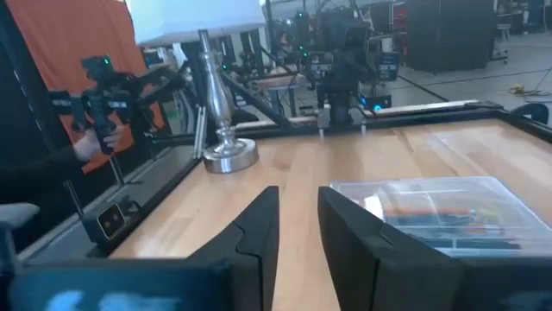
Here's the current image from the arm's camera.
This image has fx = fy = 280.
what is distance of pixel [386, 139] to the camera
around 670 millimeters
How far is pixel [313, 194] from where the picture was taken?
around 474 millimeters
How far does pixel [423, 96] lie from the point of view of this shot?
around 3804 millimeters
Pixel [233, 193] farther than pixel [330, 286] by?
around 227 millimeters
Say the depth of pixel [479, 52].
around 4382 millimeters
